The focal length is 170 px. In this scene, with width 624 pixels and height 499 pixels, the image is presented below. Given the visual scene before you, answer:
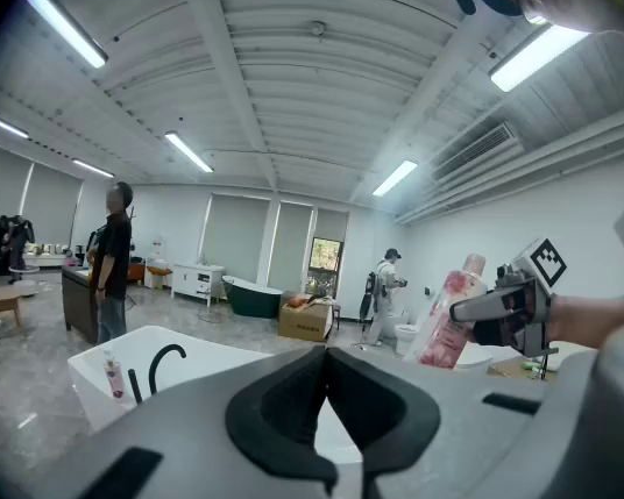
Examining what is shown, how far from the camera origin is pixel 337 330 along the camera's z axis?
3.06m

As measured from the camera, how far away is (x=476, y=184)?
1.61 meters

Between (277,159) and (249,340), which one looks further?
(277,159)

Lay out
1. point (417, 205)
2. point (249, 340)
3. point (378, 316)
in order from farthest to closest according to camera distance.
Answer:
point (417, 205)
point (378, 316)
point (249, 340)

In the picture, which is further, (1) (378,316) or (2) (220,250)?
(2) (220,250)

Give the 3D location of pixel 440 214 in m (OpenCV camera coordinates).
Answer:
(2.406, -0.705, 2.814)

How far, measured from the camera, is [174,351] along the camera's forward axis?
99.0cm

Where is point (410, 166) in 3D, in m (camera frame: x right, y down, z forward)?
(1.176, -1.034, 1.866)

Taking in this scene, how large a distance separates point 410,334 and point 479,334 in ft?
8.92

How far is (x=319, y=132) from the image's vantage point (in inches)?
80.62

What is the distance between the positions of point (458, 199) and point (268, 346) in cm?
349.4

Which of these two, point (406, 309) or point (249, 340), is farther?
point (406, 309)

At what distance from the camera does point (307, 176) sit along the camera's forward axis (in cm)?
332.3

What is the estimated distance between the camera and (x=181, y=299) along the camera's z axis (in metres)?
3.30

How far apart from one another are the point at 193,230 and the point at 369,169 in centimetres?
399.2

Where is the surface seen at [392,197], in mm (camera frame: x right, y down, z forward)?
(1701, -1143, 3459)

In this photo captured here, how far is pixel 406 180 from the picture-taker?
2.70 meters

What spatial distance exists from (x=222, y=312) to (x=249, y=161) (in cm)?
287.1

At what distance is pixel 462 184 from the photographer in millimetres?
1888

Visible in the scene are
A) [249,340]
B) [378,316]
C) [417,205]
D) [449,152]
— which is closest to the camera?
[449,152]

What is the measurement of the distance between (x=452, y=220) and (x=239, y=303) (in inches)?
165.89

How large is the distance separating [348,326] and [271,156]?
138.89 inches

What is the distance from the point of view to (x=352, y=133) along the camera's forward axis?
1959 mm
